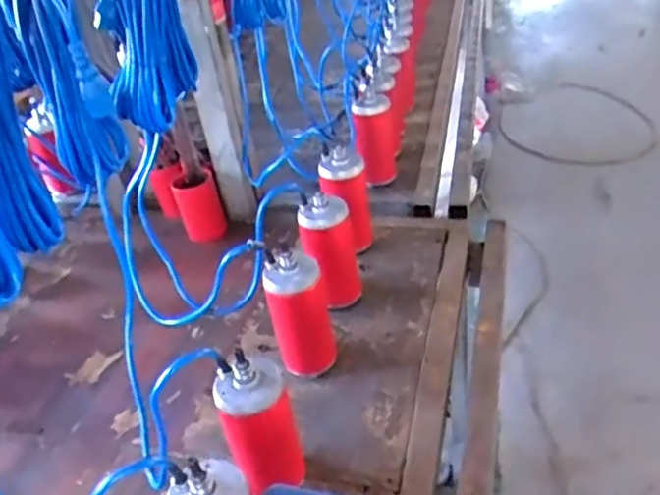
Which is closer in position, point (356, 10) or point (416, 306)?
point (416, 306)

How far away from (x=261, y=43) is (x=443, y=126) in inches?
19.77

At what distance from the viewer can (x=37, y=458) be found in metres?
0.805

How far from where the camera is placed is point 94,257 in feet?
3.880

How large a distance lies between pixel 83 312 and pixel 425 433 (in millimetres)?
628

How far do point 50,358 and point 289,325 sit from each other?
0.418m

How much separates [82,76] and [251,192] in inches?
25.29

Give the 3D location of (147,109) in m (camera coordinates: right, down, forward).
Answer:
(-0.236, -0.178, 0.804)

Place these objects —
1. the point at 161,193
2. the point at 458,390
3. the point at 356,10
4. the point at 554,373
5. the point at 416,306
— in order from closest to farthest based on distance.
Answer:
the point at 416,306 < the point at 161,193 < the point at 458,390 < the point at 356,10 < the point at 554,373

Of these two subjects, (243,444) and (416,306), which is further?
(416,306)

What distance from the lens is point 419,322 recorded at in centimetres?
93.7

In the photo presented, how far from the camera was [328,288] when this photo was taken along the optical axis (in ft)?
3.150

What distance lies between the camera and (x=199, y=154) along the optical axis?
112.6cm

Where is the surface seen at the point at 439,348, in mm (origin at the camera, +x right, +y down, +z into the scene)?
(152, 140, 862)

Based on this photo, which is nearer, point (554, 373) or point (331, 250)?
point (331, 250)

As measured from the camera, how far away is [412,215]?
1175 mm

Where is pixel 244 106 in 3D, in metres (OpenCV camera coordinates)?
(-0.152, -0.250, 1.103)

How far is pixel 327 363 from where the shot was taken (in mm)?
863

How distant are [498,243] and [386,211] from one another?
0.721 ft

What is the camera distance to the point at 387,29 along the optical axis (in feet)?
4.717

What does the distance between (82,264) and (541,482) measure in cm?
117.1

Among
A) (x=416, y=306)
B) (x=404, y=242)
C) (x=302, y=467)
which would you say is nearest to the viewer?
(x=302, y=467)

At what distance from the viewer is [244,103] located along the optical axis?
109.9 centimetres
